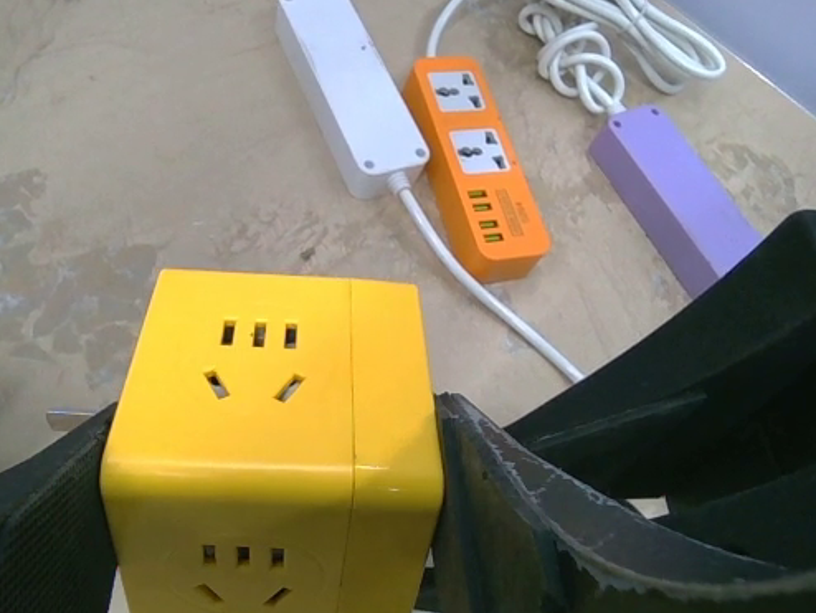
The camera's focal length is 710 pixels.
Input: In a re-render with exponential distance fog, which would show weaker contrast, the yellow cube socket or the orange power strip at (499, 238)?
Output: The orange power strip
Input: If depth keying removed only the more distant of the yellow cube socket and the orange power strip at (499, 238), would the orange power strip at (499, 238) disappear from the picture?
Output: Yes
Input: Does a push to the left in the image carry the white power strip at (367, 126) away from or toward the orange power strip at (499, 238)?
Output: Away from
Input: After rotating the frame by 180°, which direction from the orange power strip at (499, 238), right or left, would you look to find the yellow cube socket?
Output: Right
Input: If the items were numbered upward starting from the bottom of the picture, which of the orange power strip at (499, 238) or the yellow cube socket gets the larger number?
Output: The orange power strip
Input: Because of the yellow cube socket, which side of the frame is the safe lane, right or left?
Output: Right
